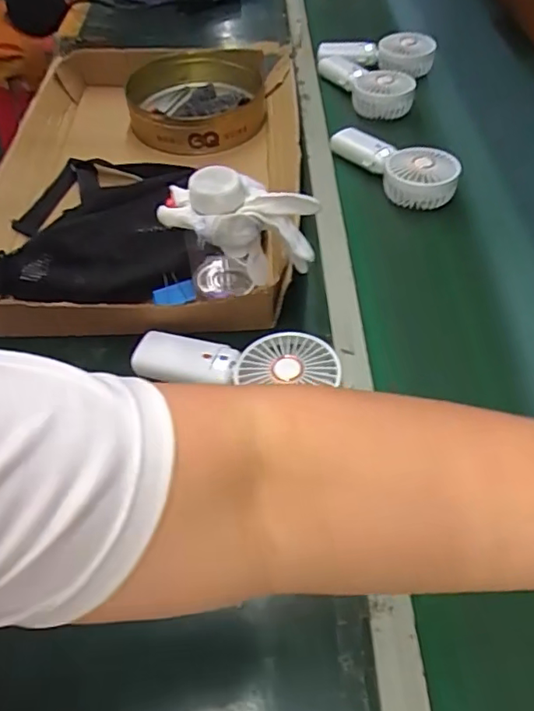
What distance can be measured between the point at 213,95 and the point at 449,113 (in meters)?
0.545

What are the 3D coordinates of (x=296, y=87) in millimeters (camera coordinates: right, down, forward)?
(43, -384, 788)

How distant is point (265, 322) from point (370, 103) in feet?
1.440

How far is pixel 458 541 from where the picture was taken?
223mm

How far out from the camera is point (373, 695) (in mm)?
351

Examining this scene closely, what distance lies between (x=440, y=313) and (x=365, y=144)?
0.247 meters

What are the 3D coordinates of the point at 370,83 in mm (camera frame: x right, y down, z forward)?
(149, -389, 788)

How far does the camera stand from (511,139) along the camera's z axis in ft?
3.505

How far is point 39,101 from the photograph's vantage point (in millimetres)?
749

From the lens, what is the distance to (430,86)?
3.226 feet

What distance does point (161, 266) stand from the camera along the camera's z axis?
0.531 m

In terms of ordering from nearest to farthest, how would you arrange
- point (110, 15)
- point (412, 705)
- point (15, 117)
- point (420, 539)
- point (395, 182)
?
point (420, 539), point (412, 705), point (395, 182), point (110, 15), point (15, 117)

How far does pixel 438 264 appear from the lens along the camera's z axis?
2.293ft

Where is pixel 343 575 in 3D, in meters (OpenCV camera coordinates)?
(0.033, 0.095, 0.237)

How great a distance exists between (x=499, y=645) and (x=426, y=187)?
47.5cm

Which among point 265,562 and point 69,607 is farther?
point 265,562

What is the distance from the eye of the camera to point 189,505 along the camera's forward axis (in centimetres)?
22.0

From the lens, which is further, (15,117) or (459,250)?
(15,117)

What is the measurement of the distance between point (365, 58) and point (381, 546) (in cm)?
85.0

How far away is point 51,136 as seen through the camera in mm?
794

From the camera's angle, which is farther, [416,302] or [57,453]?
[416,302]

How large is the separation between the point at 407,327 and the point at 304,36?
579 mm

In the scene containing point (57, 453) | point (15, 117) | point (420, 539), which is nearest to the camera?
point (57, 453)
